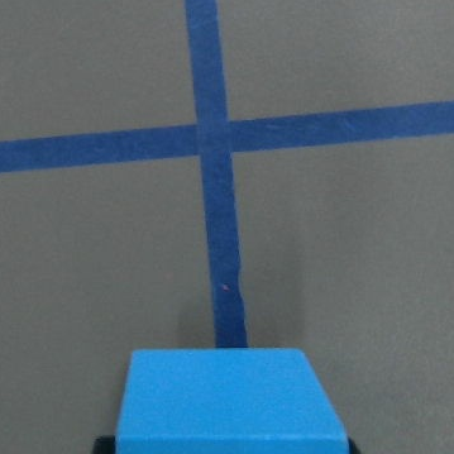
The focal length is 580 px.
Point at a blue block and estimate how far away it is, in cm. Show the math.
Position in the image: (205, 400)
Edges: (123, 401), (329, 401)
Span in the image = 329 - 123 = 206 px
Real span: about 4.6 cm
Depth = focal length * real span / span in the image = 580 * 4.6 / 206 = 13.0 cm
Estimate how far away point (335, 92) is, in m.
0.182
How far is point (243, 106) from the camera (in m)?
0.184
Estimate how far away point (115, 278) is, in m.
0.187
